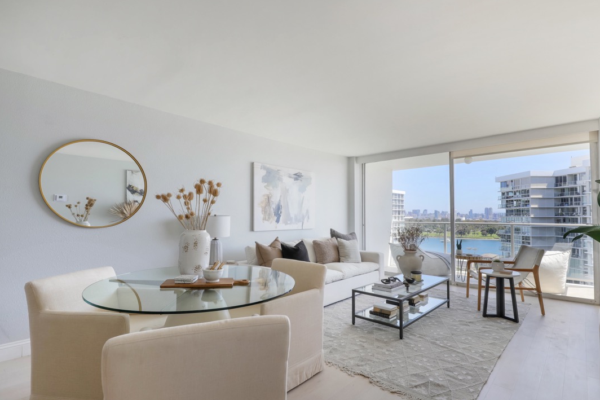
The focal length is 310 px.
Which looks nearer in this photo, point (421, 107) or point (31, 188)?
point (31, 188)

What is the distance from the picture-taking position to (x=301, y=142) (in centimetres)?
491

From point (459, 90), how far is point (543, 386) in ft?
8.13

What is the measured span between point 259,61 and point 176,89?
1033 mm

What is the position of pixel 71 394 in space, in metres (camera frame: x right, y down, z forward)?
(-1.25, 1.07, 1.70)

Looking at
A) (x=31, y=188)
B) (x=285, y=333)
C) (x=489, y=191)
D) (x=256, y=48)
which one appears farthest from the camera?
(x=489, y=191)

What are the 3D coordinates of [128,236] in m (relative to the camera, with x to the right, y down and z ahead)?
(-1.79, 0.38, 3.28)

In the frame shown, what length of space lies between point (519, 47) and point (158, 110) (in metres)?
3.45

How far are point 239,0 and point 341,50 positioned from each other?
0.79 metres

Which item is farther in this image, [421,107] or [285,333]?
[421,107]

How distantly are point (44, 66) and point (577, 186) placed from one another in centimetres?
616

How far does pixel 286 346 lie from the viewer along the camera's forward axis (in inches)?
39.6

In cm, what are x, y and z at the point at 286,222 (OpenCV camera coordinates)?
(-20, 37, 487)

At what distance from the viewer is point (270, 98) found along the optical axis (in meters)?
3.13

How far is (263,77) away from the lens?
2673 mm

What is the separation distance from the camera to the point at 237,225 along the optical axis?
425 centimetres

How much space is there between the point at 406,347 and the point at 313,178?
332 centimetres

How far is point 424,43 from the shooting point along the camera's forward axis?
2.10 metres

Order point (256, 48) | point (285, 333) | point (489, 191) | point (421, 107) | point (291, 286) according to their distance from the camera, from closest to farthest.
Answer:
point (285, 333), point (291, 286), point (256, 48), point (421, 107), point (489, 191)

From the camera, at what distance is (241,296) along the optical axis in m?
1.62

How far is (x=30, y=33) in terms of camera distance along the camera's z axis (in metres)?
2.13

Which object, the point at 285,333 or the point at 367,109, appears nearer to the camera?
the point at 285,333

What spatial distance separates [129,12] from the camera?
1.87 meters
